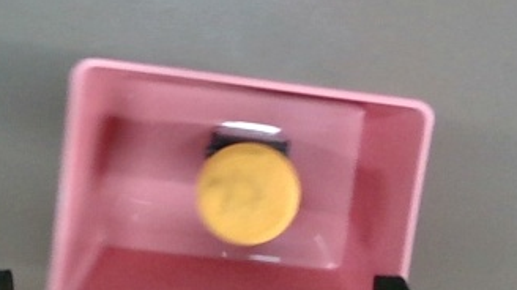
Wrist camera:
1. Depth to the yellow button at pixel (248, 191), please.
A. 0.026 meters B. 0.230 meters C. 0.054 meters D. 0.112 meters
B.
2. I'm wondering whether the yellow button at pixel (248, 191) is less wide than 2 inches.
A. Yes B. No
A.
